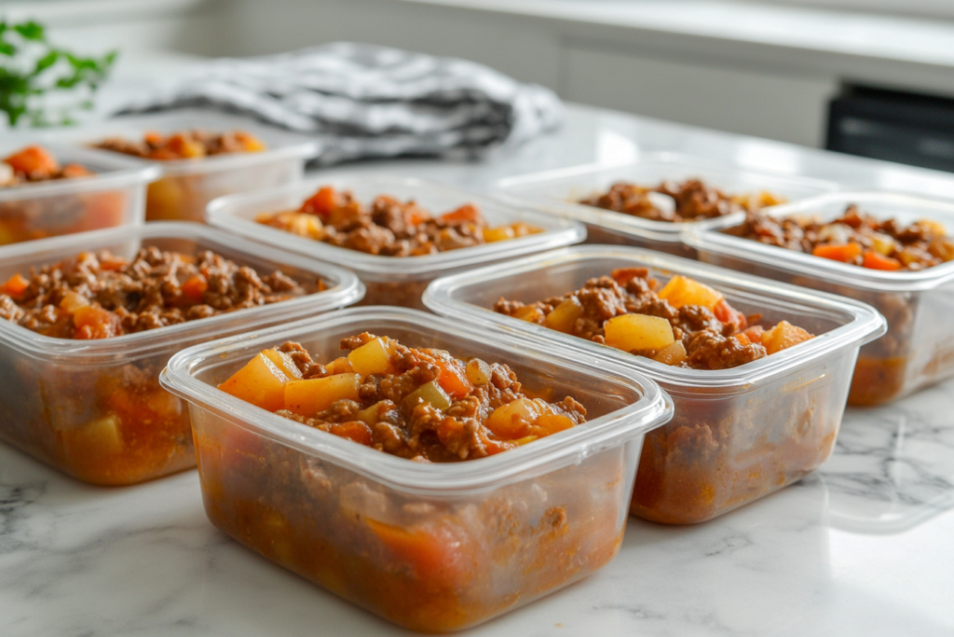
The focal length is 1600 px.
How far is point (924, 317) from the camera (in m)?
0.682
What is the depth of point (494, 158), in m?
1.093
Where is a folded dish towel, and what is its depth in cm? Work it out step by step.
Pixel: (372, 100)
Endpoints: (124, 107), (559, 115)
Apparent size = √((559 − 124)² + (115 − 107)²) = 435 px
True size ≈ 29.9 cm
Distance = focal length × true size ÷ apparent size = 1600 × 29.9 ÷ 435 = 110.0 cm
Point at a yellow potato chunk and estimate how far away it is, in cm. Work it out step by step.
Pixel: (320, 393)
Endpoints: (284, 402), (360, 382)
Apparent size = √((360 − 284)² + (402 − 382)²) = 79 px
True size ≈ 2.7 cm
Distance = focal length × true size ÷ apparent size = 1600 × 2.7 ÷ 79 = 54.7 cm
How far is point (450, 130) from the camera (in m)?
1.080
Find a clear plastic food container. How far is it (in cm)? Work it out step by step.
Pixel: (711, 406)
Endpoints: (440, 280), (837, 433)
Apparent size = √((837 − 440)² + (433 − 280)²) = 425 px
True size ≈ 15.7 cm
Distance = focal length × true size ÷ apparent size = 1600 × 15.7 ÷ 425 = 59.1 cm
